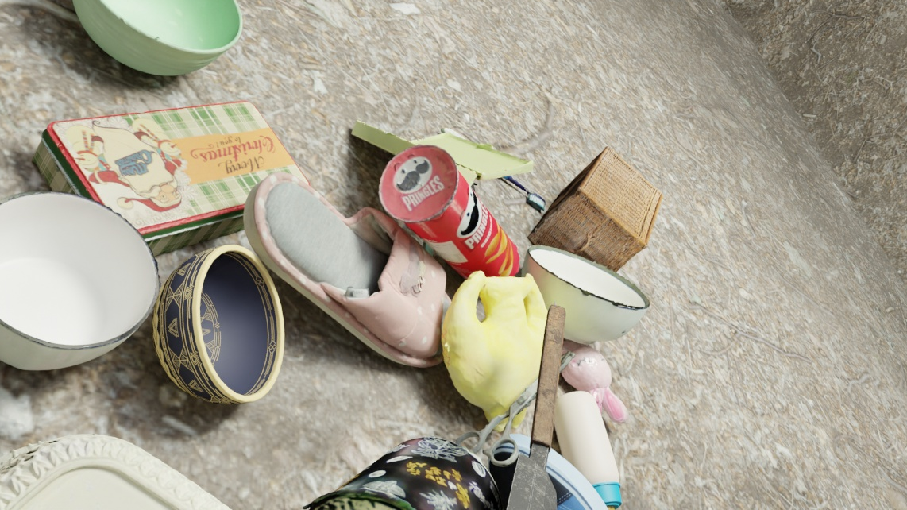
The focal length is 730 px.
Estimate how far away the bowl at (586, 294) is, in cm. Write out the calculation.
Edges: (524, 263), (639, 321)
Real size parallel to the image plane ≈ 15.1 cm
Size in the image = √((639 − 524)² + (321 − 263)²) = 129 px
Depth = focal length × real size / size in the image = 730 × 15.1 / 129 = 85.4 cm
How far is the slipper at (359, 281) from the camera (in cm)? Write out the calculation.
Edges: (245, 204), (441, 358)
Real size parallel to the image plane ≈ 21.9 cm
Size in the image = √((441 − 245)² + (358 − 204)²) = 249 px
Depth = focal length × real size / size in the image = 730 × 21.9 / 249 = 64.2 cm
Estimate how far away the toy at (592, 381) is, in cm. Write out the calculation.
Edges: (565, 340), (626, 420)
Real size parallel to the image plane ≈ 11.4 cm
Size in the image = √((626 − 565)² + (420 − 340)²) = 101 px
Depth = focal length × real size / size in the image = 730 × 11.4 / 101 = 82.4 cm
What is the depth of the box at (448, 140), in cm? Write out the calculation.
Edges: (352, 128), (533, 166)
Real size parallel to the image plane ≈ 20.1 cm
Size in the image = √((533 − 352)² + (166 − 128)²) = 185 px
Depth = focal length × real size / size in the image = 730 × 20.1 / 185 = 79.3 cm
